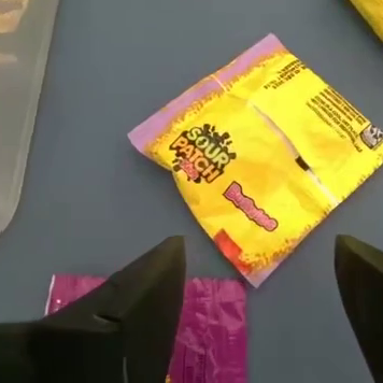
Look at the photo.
> how far from the crinkly yellow square packet at column 260, row 155 are the gripper tips right now
Give it in inches. Tell me briefly.
Looks like 1.7 in.
